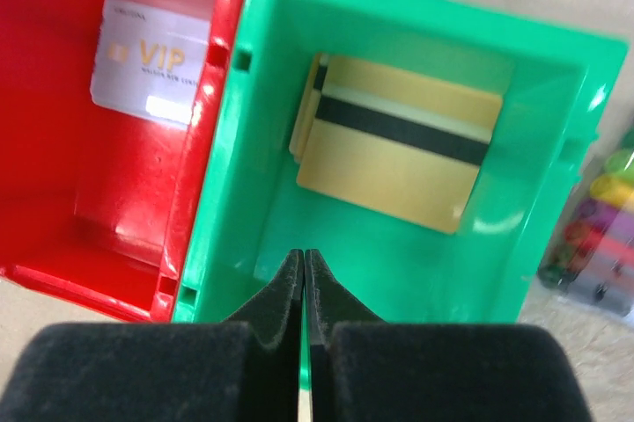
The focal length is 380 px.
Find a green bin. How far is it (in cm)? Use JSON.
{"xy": [429, 276], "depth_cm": 20.8}
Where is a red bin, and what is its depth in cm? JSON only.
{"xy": [66, 179], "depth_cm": 22.0}
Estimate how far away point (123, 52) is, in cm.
20.7
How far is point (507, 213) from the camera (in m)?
0.142
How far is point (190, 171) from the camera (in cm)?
14.1
